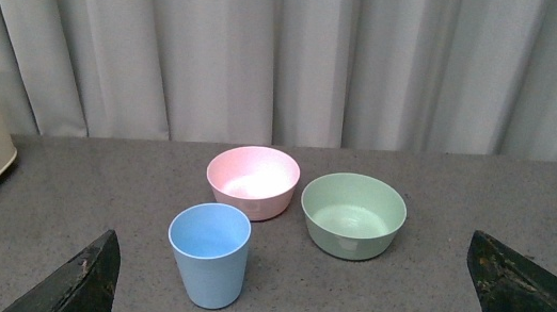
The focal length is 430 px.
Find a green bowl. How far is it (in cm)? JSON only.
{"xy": [354, 213], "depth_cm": 54.1}
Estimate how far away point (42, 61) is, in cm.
63.7
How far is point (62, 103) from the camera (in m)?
0.688
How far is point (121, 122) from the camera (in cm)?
70.3
